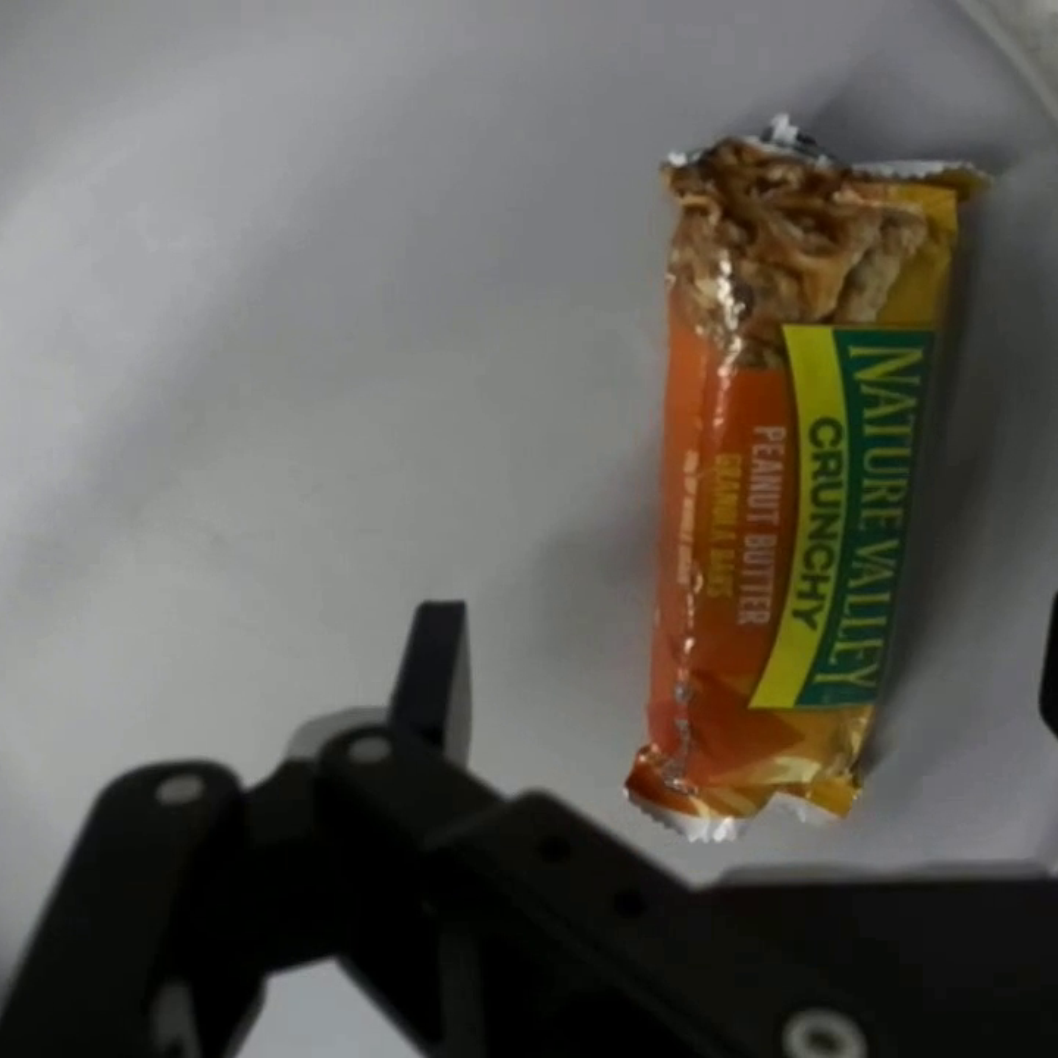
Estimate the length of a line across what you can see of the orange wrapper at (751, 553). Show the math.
Physical size ≈ 12.2 cm
Edges: (699, 837), (825, 156)
Size in the image = √((825 − 699)² + (837 − 156)²) = 693 px
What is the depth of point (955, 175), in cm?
16.5
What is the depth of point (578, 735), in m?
0.218
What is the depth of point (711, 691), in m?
0.185
